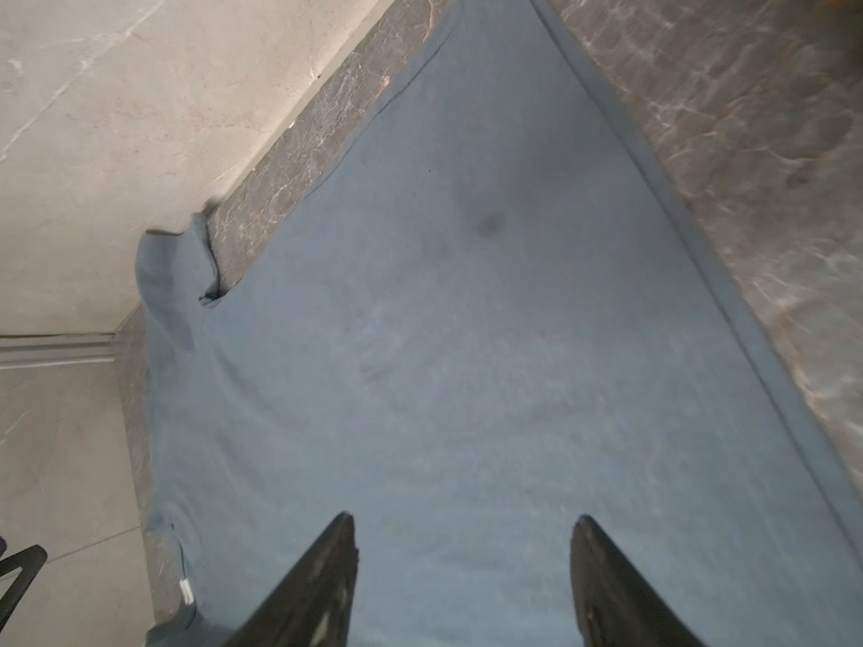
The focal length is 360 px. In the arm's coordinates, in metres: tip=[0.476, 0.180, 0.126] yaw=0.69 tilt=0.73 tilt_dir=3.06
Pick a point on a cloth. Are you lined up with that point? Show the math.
Cloth: at (481, 358)
Going straight down, the gripper lands at: (578, 428)
Offset right in the picture ≈ -0.057 m
Offset up in the picture ≈ 0.033 m
Picture right, in the arm's axes = (cos(yaw), sin(yaw)) = (cos(0.69), sin(0.69)) = (0.771, 0.637)
Picture up, in the arm's axes = (-sin(yaw), cos(yaw)) = (-0.637, 0.771)
Move = offset right * picture right + offset up * picture up = -0.057 * (0.771, 0.637) + 0.033 * (-0.637, 0.771) = (-0.065, -0.011) m
Goal = tip + move = (0.476, 0.180) + (-0.065, -0.011) = (0.411, 0.169) m
Distance to move = sqrt((-0.065)^2 + (-0.011)^2) = 0.066 m
Lined up (within 0.02 m)? 0.066 >= 0.02, so no
